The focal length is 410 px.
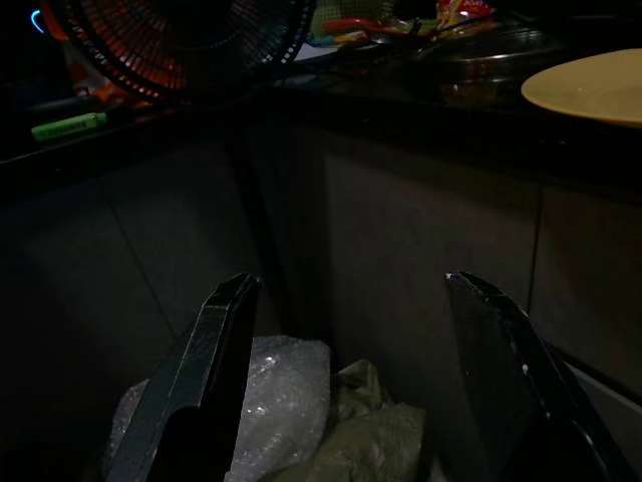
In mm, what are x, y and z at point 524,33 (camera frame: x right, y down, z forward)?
(259, -264, 534)

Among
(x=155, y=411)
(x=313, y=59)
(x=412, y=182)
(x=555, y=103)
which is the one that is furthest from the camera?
(x=313, y=59)

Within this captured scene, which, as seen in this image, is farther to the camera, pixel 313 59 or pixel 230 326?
pixel 313 59

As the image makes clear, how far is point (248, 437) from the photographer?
23.02 inches

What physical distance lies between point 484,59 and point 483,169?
0.167 metres

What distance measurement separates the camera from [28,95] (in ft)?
2.774

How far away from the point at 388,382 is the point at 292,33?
24.69 inches

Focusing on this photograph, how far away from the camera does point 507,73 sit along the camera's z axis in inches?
17.92

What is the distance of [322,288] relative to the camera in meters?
0.894

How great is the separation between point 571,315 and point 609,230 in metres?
0.098

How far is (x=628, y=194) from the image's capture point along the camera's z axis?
11.68 inches

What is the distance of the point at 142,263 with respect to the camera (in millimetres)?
724

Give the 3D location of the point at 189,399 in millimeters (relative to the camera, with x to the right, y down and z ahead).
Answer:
(-22, 27, 66)

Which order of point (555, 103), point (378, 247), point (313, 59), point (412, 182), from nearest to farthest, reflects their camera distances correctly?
1. point (555, 103)
2. point (412, 182)
3. point (378, 247)
4. point (313, 59)

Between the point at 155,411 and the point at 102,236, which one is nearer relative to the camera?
the point at 155,411

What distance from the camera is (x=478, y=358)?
3.62 inches

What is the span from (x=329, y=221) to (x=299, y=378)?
10.88 inches

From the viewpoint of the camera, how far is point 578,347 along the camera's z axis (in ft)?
1.261

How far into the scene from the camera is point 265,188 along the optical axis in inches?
31.90

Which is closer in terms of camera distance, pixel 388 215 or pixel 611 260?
pixel 611 260

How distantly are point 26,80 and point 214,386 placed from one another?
3.455 feet

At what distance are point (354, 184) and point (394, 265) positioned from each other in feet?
0.446

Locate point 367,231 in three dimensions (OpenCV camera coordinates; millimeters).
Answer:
(66, -8, 640)
